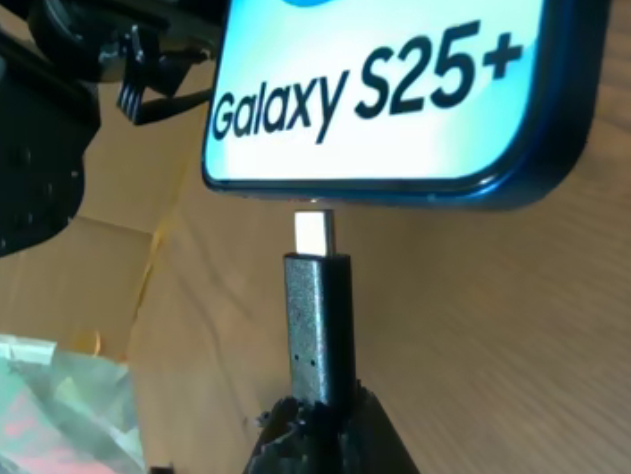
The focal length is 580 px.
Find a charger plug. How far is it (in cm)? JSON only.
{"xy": [317, 322], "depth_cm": 8.7}
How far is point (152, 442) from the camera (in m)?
0.67
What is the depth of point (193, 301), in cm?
65.0
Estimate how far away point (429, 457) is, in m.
0.26
